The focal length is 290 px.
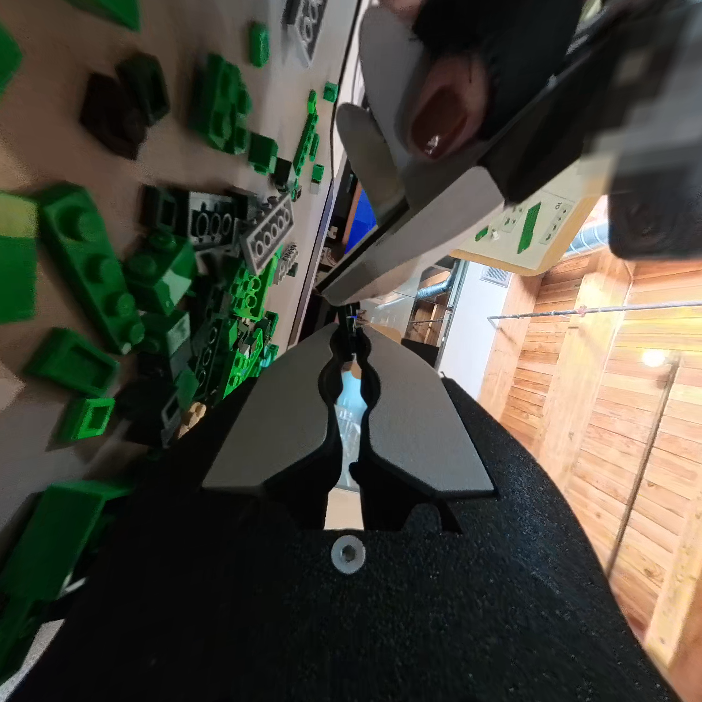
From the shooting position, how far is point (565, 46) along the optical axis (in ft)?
0.234

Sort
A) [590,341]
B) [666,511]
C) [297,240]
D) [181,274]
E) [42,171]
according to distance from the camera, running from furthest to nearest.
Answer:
[590,341] → [666,511] → [297,240] → [181,274] → [42,171]

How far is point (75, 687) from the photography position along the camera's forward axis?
0.037 meters

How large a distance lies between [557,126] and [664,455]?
3.241 metres

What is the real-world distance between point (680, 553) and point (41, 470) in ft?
9.242

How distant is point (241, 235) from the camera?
0.115m

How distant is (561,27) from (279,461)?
122mm

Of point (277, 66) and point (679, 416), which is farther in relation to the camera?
point (679, 416)

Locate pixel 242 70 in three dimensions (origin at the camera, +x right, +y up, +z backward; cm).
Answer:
(-3.2, 8.3, -8.7)

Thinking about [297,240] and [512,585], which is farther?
[297,240]

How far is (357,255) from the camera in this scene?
0.125 m

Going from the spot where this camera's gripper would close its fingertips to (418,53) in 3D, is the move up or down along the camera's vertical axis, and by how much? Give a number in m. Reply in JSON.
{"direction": "up", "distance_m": 0.067}

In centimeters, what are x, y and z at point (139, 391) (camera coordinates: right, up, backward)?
(-5.0, -1.0, -7.0)

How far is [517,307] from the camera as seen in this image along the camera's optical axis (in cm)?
400.9

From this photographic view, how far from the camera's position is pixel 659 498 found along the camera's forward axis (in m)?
2.160

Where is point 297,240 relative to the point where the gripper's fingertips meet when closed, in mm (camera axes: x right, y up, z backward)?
(-47, 88, -118)

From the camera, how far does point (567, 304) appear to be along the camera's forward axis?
3443mm

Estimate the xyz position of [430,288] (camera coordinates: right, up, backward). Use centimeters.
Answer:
(116.0, 91.3, -431.5)

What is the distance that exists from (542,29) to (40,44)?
96 millimetres

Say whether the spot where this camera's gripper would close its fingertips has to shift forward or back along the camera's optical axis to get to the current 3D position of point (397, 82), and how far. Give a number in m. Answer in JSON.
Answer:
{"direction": "back", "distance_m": 0.064}

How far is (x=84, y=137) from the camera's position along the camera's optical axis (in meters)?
0.045

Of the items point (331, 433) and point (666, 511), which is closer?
point (331, 433)

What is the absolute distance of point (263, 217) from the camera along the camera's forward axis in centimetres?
12.3

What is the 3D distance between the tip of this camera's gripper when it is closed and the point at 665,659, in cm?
289.7

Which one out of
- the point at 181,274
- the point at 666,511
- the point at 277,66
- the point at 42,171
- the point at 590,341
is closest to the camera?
the point at 42,171

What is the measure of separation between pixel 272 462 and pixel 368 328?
0.070m

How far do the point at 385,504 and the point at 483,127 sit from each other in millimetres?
103
